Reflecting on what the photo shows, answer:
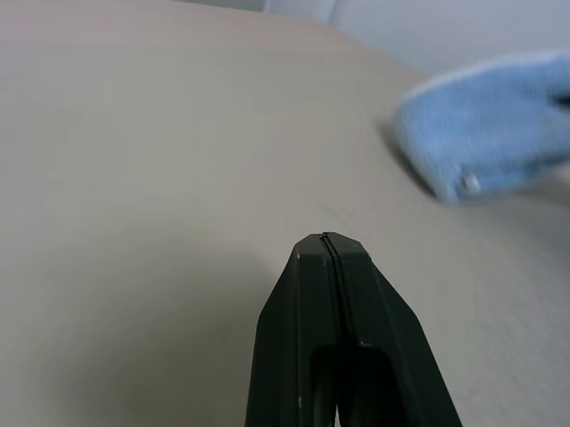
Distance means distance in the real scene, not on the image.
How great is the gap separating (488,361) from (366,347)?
0.127 meters

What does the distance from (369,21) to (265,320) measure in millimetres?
985

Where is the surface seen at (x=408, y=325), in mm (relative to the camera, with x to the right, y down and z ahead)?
(23, 20, 65)

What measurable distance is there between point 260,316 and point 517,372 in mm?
143

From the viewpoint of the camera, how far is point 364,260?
0.074 m

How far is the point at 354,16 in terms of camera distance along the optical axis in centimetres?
89.5

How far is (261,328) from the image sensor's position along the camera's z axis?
6.7 centimetres

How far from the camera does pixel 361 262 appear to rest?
73mm

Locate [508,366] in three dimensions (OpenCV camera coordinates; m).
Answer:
(0.099, 0.068, 0.153)

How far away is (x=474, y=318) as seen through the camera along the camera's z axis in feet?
0.557

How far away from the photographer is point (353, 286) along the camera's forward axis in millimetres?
67

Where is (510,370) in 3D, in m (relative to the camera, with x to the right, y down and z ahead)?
(0.099, 0.069, 0.152)

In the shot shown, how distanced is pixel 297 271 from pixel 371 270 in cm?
1.5

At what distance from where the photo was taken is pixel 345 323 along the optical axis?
0.204ft

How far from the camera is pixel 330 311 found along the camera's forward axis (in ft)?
0.207

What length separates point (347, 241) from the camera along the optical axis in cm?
8.3
